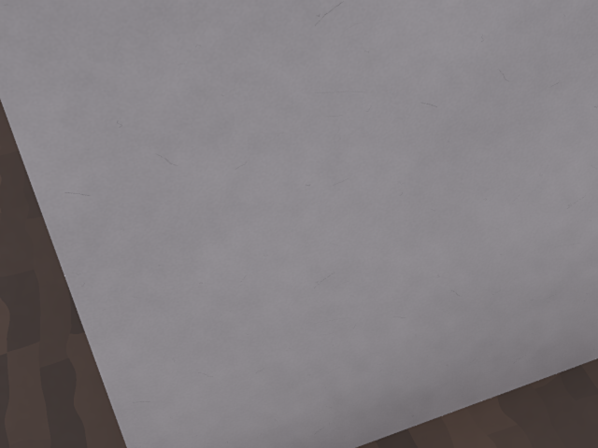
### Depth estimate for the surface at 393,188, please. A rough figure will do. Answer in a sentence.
From the viewpoint of this photo, the surface at 393,188 is 21 cm away.

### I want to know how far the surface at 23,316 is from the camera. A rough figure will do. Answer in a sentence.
Along the camera's viewing axis, the surface at 23,316 is 36 cm out.

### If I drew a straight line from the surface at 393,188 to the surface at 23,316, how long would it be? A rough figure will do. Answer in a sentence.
The surface at 393,188 and the surface at 23,316 sit about 23 cm from each other.

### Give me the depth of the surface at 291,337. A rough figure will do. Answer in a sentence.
Along the camera's viewing axis, the surface at 291,337 is 24 cm out.

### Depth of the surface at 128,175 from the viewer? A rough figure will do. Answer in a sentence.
The photo places the surface at 128,175 at a depth of 17 cm.

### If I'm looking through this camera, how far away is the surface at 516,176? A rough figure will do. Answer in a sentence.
The estimated depth of the surface at 516,176 from the camera is 23 cm.

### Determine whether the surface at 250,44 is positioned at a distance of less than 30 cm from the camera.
yes

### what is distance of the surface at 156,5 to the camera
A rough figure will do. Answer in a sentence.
The camera sees the surface at 156,5 at a depth of 15 cm.

